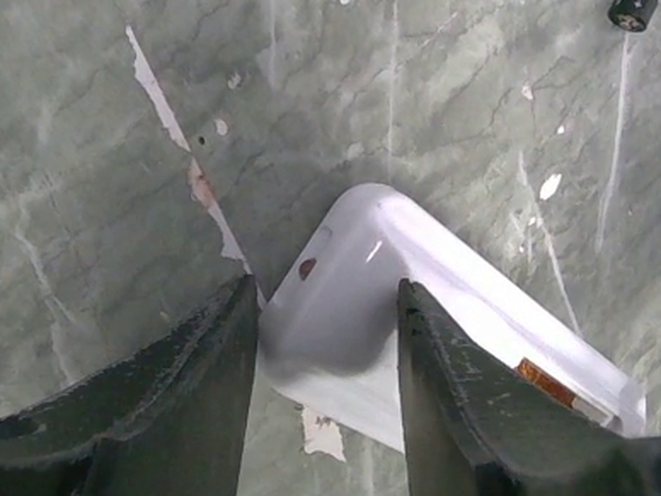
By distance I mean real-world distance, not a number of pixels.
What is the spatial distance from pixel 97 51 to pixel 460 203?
3.68 inches

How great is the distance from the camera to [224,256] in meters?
0.152

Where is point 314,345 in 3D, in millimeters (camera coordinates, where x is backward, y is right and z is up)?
(-155, -3, -20)

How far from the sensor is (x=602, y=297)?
223mm

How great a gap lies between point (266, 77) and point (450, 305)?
0.065 meters

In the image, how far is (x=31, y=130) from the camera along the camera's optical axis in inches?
4.93

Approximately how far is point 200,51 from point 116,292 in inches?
1.90

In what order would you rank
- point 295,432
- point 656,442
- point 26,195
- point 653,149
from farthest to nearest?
point 653,149, point 295,432, point 26,195, point 656,442

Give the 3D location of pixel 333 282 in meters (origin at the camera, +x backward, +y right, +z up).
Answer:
(-0.153, 0.001, -0.007)

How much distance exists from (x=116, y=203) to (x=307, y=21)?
51 millimetres

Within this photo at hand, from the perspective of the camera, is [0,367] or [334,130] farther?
[334,130]

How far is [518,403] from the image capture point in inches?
3.36

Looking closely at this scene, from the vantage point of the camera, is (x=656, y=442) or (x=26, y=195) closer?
(x=656, y=442)

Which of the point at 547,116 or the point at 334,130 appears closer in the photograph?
the point at 334,130

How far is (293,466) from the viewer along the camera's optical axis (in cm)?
18.0

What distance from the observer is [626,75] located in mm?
198

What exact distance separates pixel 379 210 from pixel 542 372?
0.066m

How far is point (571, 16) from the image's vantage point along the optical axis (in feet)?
0.593

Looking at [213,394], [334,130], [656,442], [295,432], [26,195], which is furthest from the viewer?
[295,432]

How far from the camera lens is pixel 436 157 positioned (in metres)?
0.172

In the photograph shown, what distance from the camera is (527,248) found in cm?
19.9

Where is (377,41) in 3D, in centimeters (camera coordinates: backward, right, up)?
(-15.4, 1.0, 4.4)

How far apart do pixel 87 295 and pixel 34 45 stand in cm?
4.6
